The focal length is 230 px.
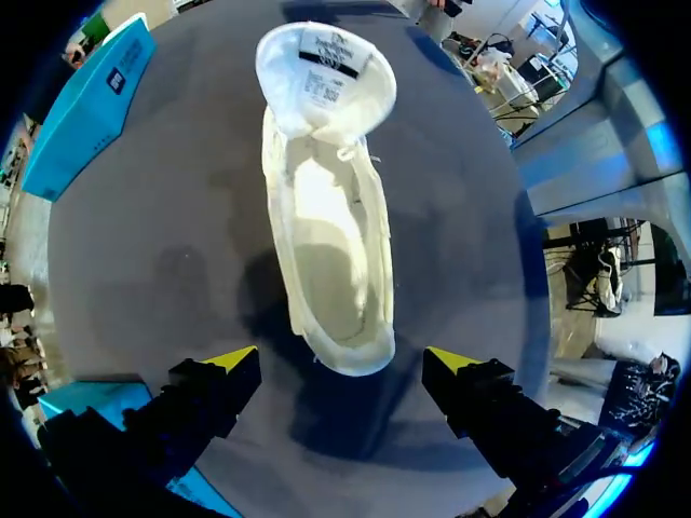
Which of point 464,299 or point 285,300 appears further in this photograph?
point 464,299

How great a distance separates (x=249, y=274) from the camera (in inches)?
8.70

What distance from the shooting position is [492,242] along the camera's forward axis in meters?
0.259

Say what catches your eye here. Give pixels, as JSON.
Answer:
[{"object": "sneaker", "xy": [324, 236]}]

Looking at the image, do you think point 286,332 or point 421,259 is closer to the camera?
point 286,332

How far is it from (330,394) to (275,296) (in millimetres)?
124

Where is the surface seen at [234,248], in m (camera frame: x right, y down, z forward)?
(-0.114, -0.016, 0.221)

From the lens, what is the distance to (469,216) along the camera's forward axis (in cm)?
25.6

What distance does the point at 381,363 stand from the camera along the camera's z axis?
11.0cm

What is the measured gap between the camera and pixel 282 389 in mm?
217

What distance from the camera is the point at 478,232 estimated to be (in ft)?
0.841

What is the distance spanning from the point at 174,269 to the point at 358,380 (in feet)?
0.801

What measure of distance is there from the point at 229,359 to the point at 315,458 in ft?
0.823

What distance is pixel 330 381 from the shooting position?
0.224 meters

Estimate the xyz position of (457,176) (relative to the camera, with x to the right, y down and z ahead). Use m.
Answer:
(0.149, -0.115, 0.257)

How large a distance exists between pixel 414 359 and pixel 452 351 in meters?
0.054

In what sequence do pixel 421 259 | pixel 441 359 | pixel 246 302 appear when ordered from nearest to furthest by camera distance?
1. pixel 441 359
2. pixel 246 302
3. pixel 421 259

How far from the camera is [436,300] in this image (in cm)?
24.4
